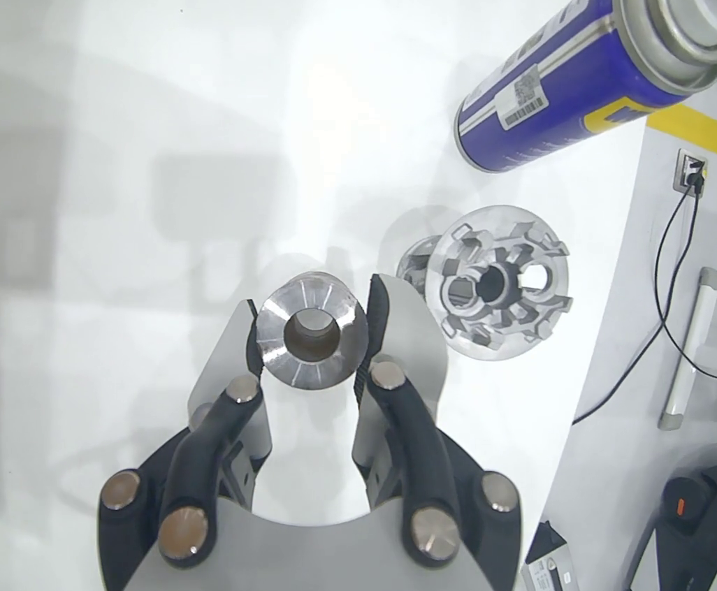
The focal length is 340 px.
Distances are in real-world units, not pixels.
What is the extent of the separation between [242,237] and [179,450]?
0.11 m

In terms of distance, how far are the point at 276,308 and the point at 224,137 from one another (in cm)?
10.2

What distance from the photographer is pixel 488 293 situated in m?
0.14

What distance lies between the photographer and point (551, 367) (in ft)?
0.67

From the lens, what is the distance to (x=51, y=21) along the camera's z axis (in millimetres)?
133

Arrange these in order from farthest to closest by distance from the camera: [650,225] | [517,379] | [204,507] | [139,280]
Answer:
[650,225] > [517,379] > [139,280] > [204,507]

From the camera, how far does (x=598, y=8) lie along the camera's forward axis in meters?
0.09

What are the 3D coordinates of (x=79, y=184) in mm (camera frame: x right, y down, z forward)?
(-135, -53, 146)

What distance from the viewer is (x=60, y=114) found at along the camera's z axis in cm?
14.0

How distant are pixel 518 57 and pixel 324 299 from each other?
0.12 m

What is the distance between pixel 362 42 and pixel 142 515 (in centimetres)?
19.9

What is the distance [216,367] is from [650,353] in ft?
4.04

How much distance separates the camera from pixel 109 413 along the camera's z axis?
16.4cm

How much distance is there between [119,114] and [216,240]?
0.08 m

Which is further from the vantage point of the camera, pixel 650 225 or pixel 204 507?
pixel 650 225

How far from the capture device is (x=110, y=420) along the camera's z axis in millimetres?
164

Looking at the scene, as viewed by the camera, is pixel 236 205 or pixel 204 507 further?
pixel 236 205

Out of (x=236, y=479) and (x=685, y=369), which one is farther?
(x=685, y=369)

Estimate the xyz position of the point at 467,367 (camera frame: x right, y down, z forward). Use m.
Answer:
(0.058, 0.042, 0.194)

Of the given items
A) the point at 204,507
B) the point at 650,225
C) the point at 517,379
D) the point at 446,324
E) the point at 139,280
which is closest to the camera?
the point at 204,507

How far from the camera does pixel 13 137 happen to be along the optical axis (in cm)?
13.7

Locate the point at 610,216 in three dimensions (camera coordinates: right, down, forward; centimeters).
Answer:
(14.1, -4.4, 19.7)

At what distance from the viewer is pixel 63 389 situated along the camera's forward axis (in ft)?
0.52
